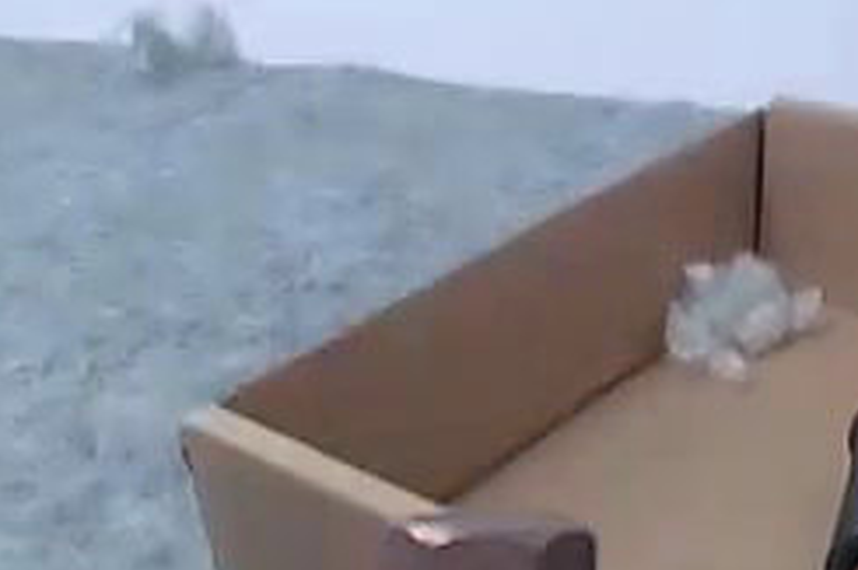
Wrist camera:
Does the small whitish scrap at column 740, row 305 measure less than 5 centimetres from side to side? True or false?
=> true
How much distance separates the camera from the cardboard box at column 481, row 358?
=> approx. 25.7 centimetres
